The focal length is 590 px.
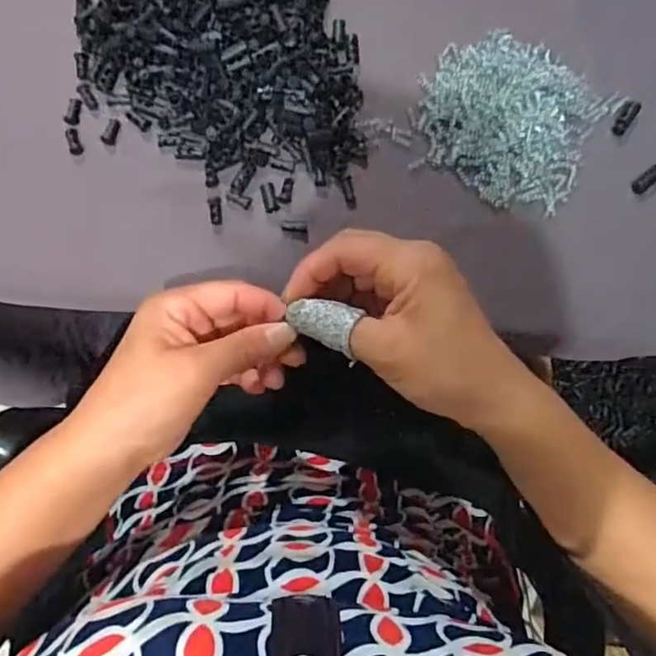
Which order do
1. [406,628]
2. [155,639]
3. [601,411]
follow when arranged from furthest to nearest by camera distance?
[601,411] > [406,628] > [155,639]

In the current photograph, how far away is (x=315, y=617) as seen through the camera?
0.819 feet

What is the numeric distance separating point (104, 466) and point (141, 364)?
5.3cm

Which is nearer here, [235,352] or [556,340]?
[235,352]

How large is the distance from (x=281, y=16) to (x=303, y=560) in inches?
13.21

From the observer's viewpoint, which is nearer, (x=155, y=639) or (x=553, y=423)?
(x=155, y=639)

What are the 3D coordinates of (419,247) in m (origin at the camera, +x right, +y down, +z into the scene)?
(0.045, -0.040, 0.289)

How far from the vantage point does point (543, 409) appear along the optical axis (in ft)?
0.96

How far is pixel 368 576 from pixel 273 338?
13.5 centimetres

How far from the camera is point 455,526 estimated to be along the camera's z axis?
0.42 meters

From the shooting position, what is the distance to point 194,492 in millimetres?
400

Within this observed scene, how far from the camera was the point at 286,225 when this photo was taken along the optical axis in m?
0.38

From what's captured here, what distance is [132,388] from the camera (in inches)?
11.23

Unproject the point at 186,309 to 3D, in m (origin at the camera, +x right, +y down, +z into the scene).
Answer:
(-0.076, -0.010, 0.313)

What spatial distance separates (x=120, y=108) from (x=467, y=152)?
0.23 m

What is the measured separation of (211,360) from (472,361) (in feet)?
0.43

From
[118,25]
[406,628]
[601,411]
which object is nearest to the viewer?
[406,628]

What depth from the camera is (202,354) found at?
0.30m

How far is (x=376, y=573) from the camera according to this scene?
308 millimetres

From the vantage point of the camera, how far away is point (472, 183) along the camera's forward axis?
392 millimetres

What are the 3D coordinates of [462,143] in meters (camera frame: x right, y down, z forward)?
(0.090, -0.123, 0.393)

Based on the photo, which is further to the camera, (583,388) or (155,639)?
(583,388)

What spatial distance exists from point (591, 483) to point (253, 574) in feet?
0.58
